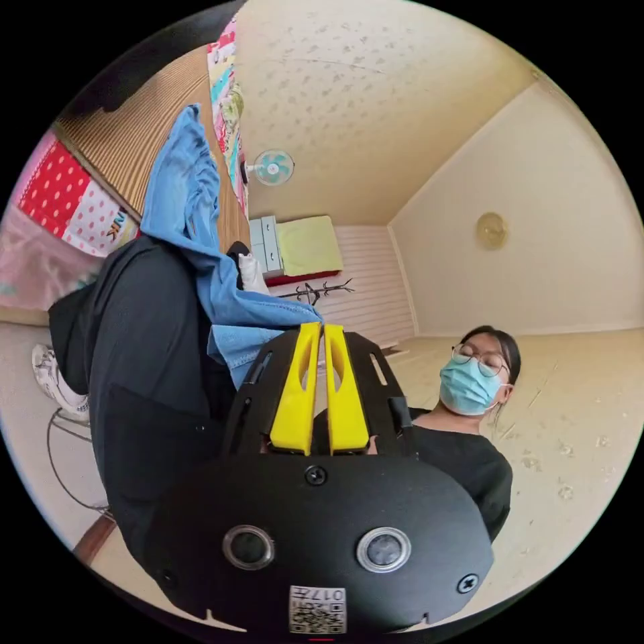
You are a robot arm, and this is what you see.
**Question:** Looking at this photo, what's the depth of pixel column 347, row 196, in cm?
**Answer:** 272.5 centimeters

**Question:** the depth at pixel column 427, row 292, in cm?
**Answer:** 334.6 centimeters

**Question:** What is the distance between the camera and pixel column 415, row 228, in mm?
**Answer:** 3095 millimeters

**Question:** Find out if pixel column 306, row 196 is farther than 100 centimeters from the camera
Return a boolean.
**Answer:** true

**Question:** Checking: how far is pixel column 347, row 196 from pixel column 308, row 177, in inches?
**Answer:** 34.2 inches

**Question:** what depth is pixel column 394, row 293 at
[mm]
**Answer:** 3862 millimeters

